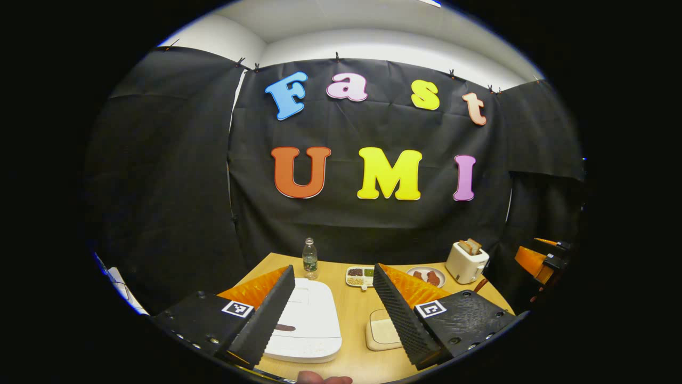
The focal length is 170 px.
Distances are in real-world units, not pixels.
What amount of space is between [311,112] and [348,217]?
643 millimetres

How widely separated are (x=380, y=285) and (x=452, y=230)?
2.913 ft

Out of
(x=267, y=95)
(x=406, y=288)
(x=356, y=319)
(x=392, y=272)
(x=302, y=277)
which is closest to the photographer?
(x=406, y=288)

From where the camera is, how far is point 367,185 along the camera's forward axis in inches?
32.14

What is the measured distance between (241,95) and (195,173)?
61.2 cm

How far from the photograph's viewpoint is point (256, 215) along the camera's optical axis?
836 mm

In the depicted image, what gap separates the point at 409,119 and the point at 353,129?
30.7 centimetres

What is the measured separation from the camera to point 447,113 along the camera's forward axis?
2.352 ft

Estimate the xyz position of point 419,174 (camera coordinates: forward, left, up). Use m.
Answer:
(0.790, -0.403, 0.114)

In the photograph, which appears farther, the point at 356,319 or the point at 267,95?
the point at 267,95

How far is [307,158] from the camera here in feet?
2.686

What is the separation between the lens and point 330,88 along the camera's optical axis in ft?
2.477

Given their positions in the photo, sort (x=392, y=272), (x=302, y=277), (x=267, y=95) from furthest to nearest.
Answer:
(x=267, y=95) > (x=302, y=277) > (x=392, y=272)

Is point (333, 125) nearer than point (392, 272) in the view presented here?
No

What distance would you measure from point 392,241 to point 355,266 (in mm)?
259

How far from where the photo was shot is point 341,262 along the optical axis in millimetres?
838

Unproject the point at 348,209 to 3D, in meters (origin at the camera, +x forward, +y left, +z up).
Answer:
(0.825, -0.045, -0.089)

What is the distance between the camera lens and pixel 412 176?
2.608ft

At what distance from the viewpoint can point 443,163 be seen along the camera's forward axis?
0.773m

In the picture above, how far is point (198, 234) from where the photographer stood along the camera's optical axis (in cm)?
59.2

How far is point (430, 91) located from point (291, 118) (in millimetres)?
813

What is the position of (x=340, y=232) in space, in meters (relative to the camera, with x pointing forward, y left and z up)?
(0.825, -0.003, -0.217)

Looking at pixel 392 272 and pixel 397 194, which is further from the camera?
pixel 397 194
